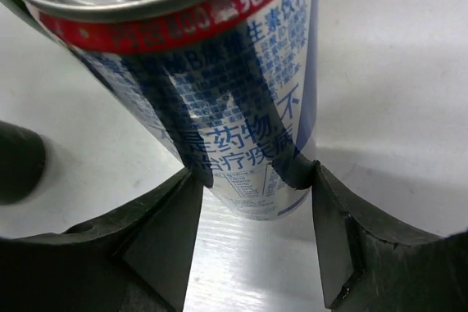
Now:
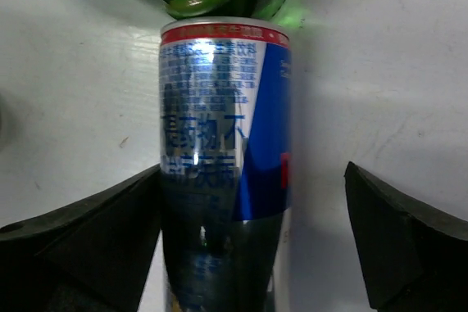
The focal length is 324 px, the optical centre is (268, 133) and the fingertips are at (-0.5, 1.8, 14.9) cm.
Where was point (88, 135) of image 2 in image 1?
[111, 178]
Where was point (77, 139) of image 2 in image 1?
[102, 181]
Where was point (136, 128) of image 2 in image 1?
[148, 171]
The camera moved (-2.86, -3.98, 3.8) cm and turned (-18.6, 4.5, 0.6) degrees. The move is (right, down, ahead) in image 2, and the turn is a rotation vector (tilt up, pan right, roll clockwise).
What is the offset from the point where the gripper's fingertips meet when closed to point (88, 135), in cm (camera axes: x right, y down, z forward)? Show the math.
Match in image 1: (111, 178)
Lens distortion: small
Corrected for the turn = (111, 178) rotated by (18.6, -4.5, -0.6) degrees = (77, 73)
Disparity in y = 73 - 135 = -62 px
Pixels from centre = 73 - 133 = -60 px
Depth = (focal length * move down - pixels from centre * move ahead) / disparity = (324 * (-3.98) - (-60) * 3.8) / (-62) = (-1289.52 - (-228)) / (-62) = -1061.52 / (-62) = 17.1 cm
Right of the camera = (x - centre x) * depth / focal length = (88 - 268) * 17.1 / 324 = -9.5 cm
Down from the camera = (y - centre y) * depth / focal length = (135 - 133) * 17.1 / 324 = 0.1 cm
Offset = (right, down, depth) - fingertips = (-9.5, 0.1, 17.1) - (-0.5, 1.8, 14.9) = (-9.0, -1.7, 2.2) cm
Between the fingers? no
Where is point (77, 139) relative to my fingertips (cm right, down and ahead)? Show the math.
Match in image 1: (102, 181)
Lens distortion: small
Corrected for the turn = (102, 181) rotated by (18.6, -4.5, -0.6) degrees = (68, 77)
Disparity in y = 77 - 139 = -62 px
Pixels from centre = 77 - 133 = -56 px
Depth = (focal length * move down - pixels from centre * move ahead) / disparity = (324 * (-3.98) - (-56) * 3.8) / (-62) = (-1289.52 - (-212.8)) / (-62) = -1076.72 / (-62) = 17.4 cm
Right of the camera = (x - centre x) * depth / focal length = (77 - 268) * 17.4 / 324 = -10.3 cm
Down from the camera = (y - centre y) * depth / focal length = (139 - 133) * 17.4 / 324 = 0.3 cm
Offset = (right, down, depth) - fingertips = (-10.3, 0.3, 17.4) - (-0.5, 1.8, 14.9) = (-9.8, -1.5, 2.5) cm
Between the fingers? no
